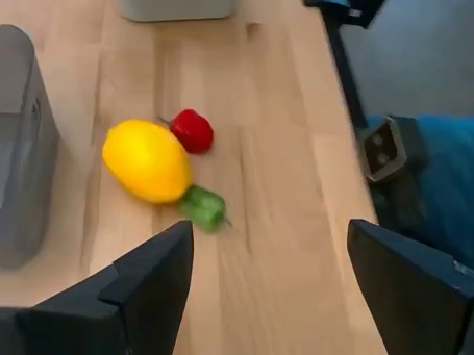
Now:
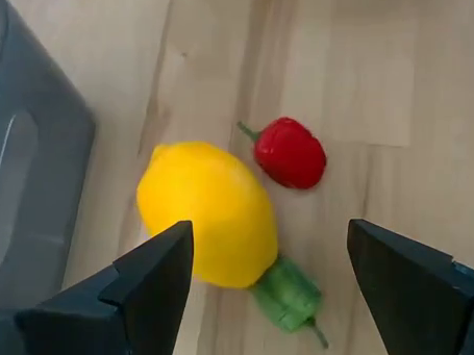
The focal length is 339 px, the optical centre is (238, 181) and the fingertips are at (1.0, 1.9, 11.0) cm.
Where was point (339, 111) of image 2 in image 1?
[216, 110]
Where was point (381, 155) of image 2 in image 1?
[245, 133]
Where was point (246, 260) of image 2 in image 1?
[175, 187]
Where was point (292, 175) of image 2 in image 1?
[196, 143]
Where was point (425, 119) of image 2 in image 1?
[265, 111]
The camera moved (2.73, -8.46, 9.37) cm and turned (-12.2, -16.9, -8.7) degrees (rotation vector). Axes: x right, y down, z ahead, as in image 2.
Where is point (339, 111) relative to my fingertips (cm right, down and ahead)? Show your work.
Same point in image 1: (216, 110)
Lens distortion: small
With the camera's turn undone = (216, 110) rotated by (12.2, 16.9, 8.7) degrees = (338, 31)
Disparity in y = 31 - 111 = -80 px
Pixels from centre = 31 - 181 = -150 px
Depth = (focal length * move down - pixels from centre * move ahead) / disparity = (339 * (-8.46) - (-150) * 9.37) / (-80) = (-2867.94 - (-1405.5)) / (-80) = -1462.44 / (-80) = 18.3 cm
Right of the camera = (x - centre x) * depth / focal length = (339 - 238) * 18.3 / 339 = 5.5 cm
Down from the camera = (y - centre y) * depth / focal length = (111 - 181) * 18.3 / 339 = -3.8 cm
Offset = (right, down, depth) - fingertips = (5.5, -3.8, 18.3) - (1.0, 1.9, 11.0) = (4.5, -5.7, 7.3) cm
If I closed now, would that point be between the fingertips? no
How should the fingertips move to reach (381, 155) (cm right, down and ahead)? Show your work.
Same point in image 1: (245, 133)
Lens distortion: small
With the camera's turn undone = (245, 133) rotated by (12.2, 16.9, 8.7) degrees = (366, 61)
Disparity in y = 61 - 155 = -94 px
Pixels from centre = 61 - 181 = -120 px
Depth = (focal length * move down - pixels from centre * move ahead) / disparity = (339 * (-8.46) - (-120) * 9.37) / (-94) = (-2867.94 - (-1124.4)) / (-94) = -1743.54 / (-94) = 18.5 cm
Right of the camera = (x - centre x) * depth / focal length = (381 - 238) * 18.5 / 339 = 7.8 cm
Down from the camera = (y - centre y) * depth / focal length = (155 - 181) * 18.5 / 339 = -1.4 cm
Offset = (right, down, depth) - fingertips = (7.8, -1.4, 18.5) - (1.0, 1.9, 11.0) = (6.8, -3.3, 7.5) cm
If I closed now, would that point be between the fingertips? no
